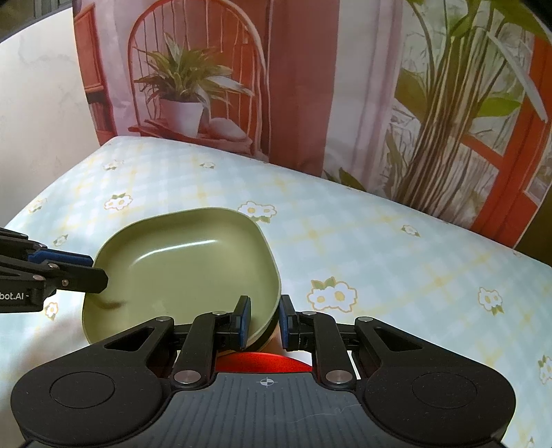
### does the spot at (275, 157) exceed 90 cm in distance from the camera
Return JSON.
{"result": false}

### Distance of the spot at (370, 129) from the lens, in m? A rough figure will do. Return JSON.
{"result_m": 0.35}

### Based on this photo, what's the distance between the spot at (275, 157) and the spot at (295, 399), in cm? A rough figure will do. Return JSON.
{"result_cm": 49}

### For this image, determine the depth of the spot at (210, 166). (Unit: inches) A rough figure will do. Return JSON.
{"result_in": 16}

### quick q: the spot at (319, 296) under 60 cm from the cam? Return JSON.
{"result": true}

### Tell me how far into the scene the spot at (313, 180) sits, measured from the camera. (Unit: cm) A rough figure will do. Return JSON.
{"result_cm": 38}

